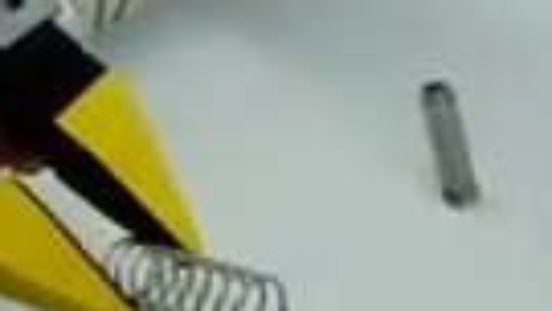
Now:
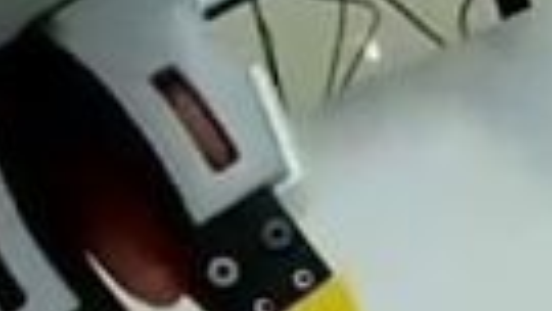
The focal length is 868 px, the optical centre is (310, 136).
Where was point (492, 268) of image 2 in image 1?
[260, 158]
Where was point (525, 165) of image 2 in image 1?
[284, 66]
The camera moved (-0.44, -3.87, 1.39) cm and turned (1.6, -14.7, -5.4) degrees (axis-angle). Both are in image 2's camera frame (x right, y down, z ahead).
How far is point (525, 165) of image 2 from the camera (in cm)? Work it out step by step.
Same point in image 1: (284, 66)
Lens distortion: small
Without the rotation = (284, 66) rotated by (-1.6, 14.7, 5.4) degrees = (515, 97)
Parallax in y = 97 − 165 = -68 px
Pixels from centre = 97 − 136 = -39 px
Depth = (focal length × move down − pixels from centre × move ahead) ÷ parallax = (868 × (-3.87) − (-39) × 1.39) ÷ (-68) = (-3359.16 − (-54.21)) ÷ (-68) = -3304.95 ÷ (-68) = 48.6 cm
